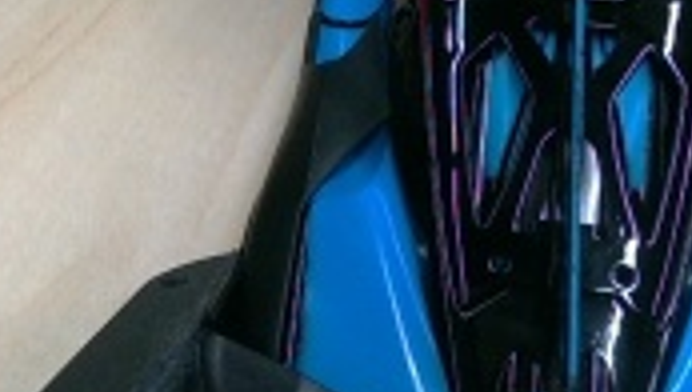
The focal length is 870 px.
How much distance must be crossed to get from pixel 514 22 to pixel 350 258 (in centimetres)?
2.8

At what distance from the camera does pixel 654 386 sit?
71 mm

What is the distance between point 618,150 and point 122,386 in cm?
4.7

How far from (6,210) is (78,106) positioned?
1.9 cm

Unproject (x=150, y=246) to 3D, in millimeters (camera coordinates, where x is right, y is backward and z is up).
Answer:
(-26, -123, -7)

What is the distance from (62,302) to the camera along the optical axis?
0.120 meters

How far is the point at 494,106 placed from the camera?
82mm

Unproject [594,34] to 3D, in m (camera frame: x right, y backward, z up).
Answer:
(0.024, -0.082, 0.016)

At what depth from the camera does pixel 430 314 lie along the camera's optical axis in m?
0.077

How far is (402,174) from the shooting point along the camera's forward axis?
0.084 metres

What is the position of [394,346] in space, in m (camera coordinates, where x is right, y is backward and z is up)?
(0.004, -0.075, -0.013)

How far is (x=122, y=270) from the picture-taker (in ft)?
0.398

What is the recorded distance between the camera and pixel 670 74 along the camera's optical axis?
8.2cm

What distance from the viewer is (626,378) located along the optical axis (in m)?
0.071

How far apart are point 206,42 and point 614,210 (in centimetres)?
8.1

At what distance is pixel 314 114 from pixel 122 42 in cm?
6.3

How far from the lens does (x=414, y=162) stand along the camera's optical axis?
3.29 inches
